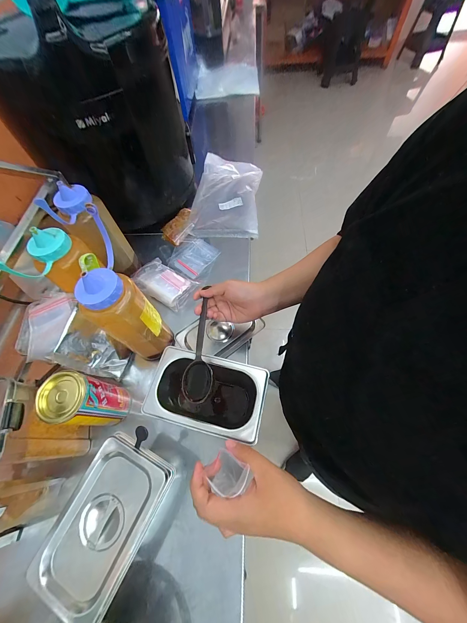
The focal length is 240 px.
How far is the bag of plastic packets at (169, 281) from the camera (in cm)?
56.4
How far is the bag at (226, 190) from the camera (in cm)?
69.0
